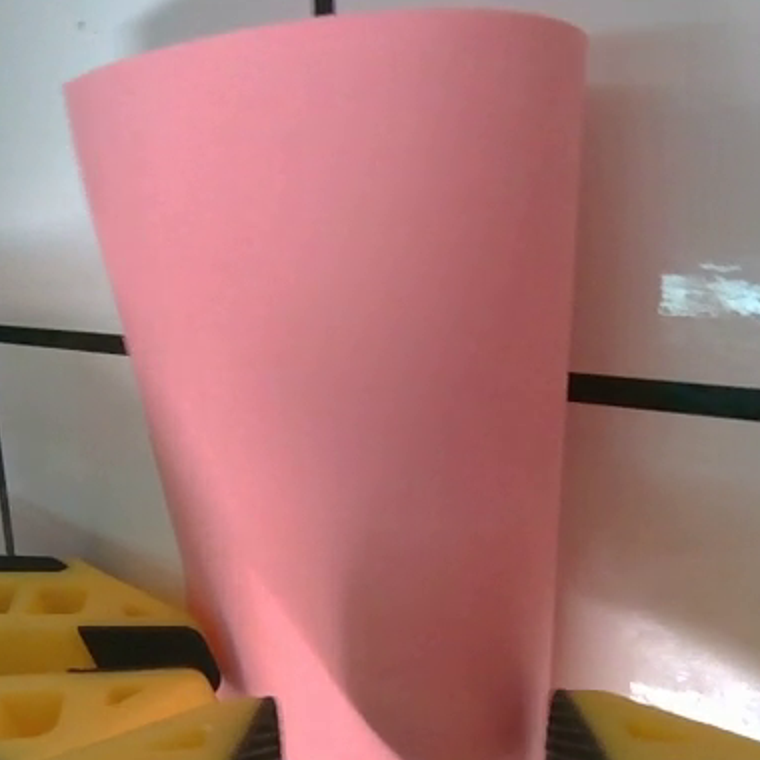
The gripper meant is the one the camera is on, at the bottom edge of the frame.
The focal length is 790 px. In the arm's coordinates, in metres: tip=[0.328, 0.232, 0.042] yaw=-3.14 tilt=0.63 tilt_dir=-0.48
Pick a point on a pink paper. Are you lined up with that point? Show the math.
Pink paper: at (333, 199)
Going straight down, the gripper lands at: (459, 695)
Error right in the image: about -0.005 m
Error up in the image: about 0.060 m
Image right, in the arm's axes = (cos(yaw), sin(yaw)) = (cos(-3.14), sin(-3.14)) = (-1.000, -0.002)
Image up, in the arm's axes = (-sin(yaw), cos(yaw)) = (0.002, -1.000)
Move = error right * image right + error up * image up = -0.005 * (-1.000, -0.002) + 0.060 * (0.002, -1.000) = (0.005, -0.060) m
Target = tip + move = (0.328, 0.232) + (0.005, -0.060) = (0.333, 0.172) m
Distance to move = sqrt(0.005^2 + (-0.060)^2) = 0.060 m
Lined up (within 0.02 m)? 0.060 >= 0.02, so no
